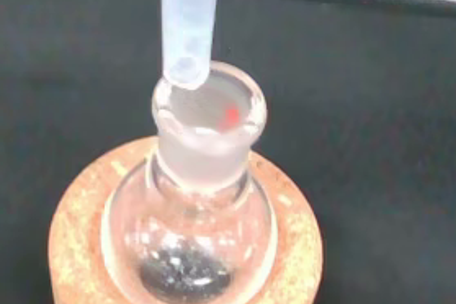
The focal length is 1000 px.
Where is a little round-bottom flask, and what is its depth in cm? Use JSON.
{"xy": [188, 231], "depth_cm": 26.9}
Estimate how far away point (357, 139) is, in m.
0.346
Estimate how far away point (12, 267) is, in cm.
31.1
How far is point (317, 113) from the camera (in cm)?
35.0
